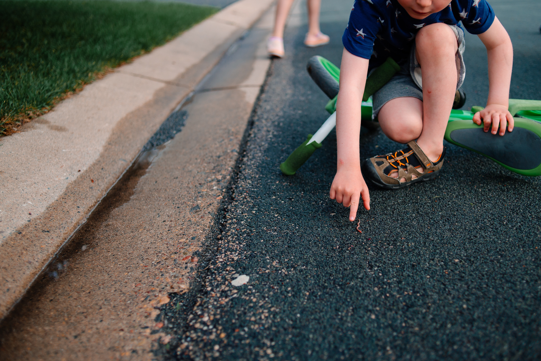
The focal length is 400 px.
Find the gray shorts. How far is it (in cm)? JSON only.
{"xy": [414, 77], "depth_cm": 85.2}
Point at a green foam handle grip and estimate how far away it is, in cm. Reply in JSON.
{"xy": [380, 77], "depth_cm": 84.8}
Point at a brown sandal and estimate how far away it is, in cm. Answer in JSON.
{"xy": [402, 167], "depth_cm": 81.8}
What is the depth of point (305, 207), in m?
0.80
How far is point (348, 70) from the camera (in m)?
0.74
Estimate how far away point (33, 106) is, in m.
1.02
